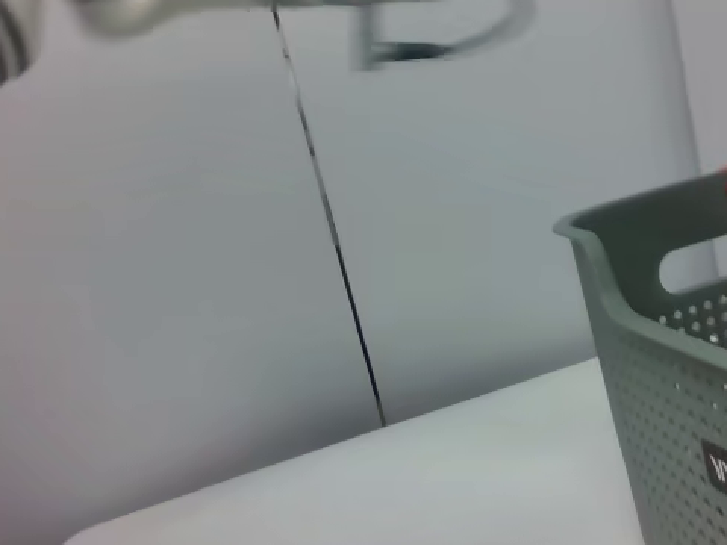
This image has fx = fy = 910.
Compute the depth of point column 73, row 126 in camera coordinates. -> Roughly 75.9 centimetres.
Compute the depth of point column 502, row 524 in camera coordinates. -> Roughly 58.5 centimetres.
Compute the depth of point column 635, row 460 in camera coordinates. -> Roughly 46.9 centimetres.
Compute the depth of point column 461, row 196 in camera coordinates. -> Roughly 83.7 centimetres.
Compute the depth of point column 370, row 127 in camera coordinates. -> Roughly 81.2 centimetres.
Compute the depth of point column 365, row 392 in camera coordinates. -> Roughly 84.9 centimetres.
